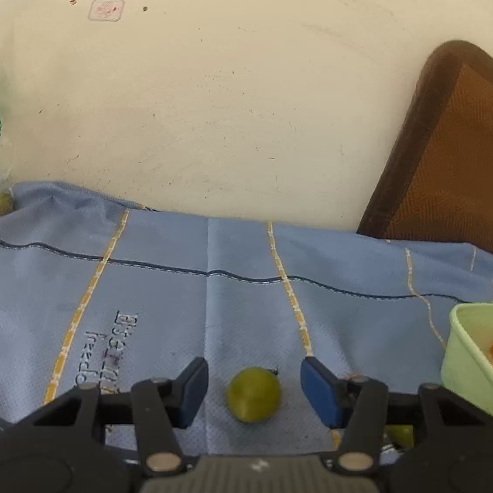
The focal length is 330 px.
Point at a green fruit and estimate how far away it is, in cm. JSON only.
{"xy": [255, 388], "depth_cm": 15.5}
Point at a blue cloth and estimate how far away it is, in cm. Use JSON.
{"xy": [184, 287], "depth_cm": 24.7}
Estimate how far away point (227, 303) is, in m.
0.242
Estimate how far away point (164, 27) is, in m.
0.217
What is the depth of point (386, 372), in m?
0.219
